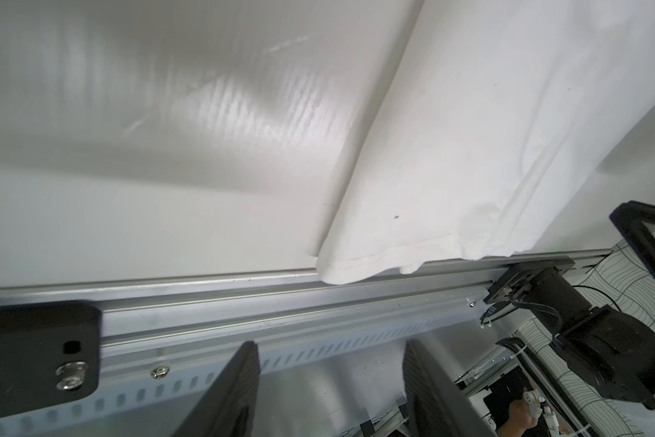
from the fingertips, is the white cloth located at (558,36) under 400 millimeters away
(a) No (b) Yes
b
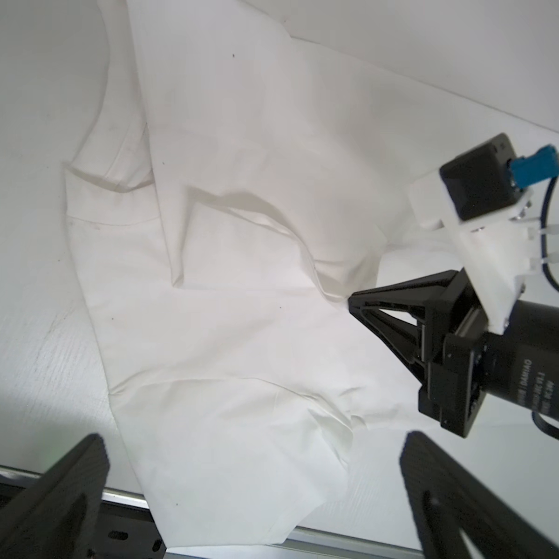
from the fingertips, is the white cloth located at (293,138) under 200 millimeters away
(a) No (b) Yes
a
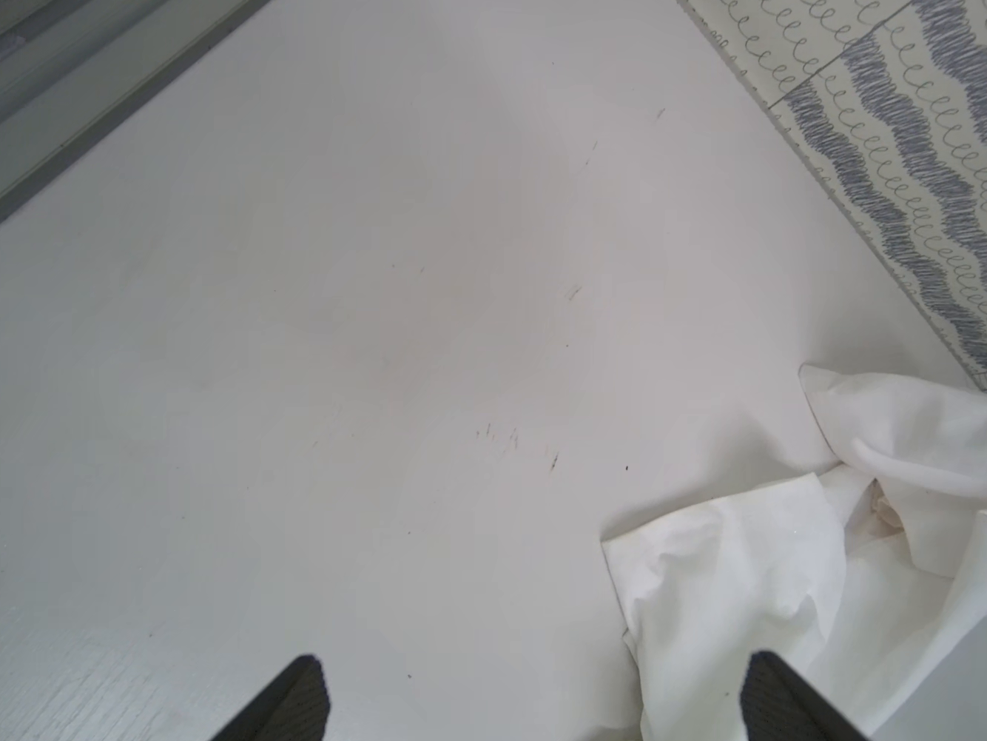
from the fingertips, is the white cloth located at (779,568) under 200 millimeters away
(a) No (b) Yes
a
